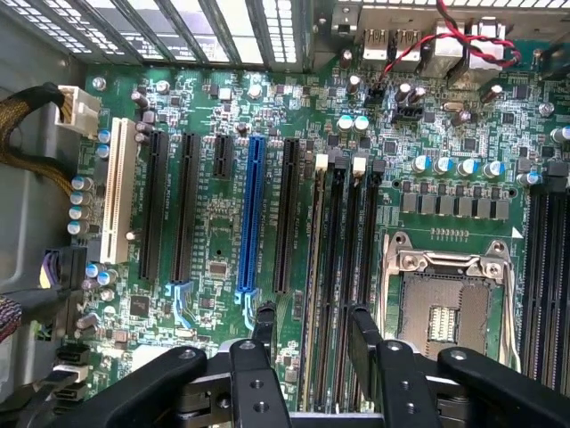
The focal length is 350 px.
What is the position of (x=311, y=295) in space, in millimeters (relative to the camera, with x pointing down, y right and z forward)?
(45, 16, 205)

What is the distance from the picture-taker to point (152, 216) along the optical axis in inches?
8.28

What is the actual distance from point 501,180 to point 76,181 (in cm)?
25.3

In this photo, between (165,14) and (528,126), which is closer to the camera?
(165,14)

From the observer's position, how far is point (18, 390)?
0.204m

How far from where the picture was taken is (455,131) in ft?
0.671

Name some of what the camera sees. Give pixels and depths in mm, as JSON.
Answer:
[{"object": "processor socket", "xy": [444, 302], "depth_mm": 201}, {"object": "white latches", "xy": [322, 162], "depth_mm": 192}, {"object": "motherboard", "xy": [215, 224], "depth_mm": 214}]

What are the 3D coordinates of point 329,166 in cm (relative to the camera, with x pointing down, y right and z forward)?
(-3.0, 2.7, 20.6)

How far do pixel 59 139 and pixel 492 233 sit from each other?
26.5 cm

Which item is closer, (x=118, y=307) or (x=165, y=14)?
(x=165, y=14)

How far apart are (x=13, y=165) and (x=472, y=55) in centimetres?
24.0

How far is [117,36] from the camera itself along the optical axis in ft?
0.608

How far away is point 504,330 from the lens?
20.0 centimetres

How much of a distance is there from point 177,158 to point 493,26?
186mm

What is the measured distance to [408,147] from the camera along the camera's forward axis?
206 millimetres

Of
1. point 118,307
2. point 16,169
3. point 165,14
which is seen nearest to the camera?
point 165,14

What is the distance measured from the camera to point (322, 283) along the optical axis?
206 millimetres

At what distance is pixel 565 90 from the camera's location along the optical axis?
0.201m
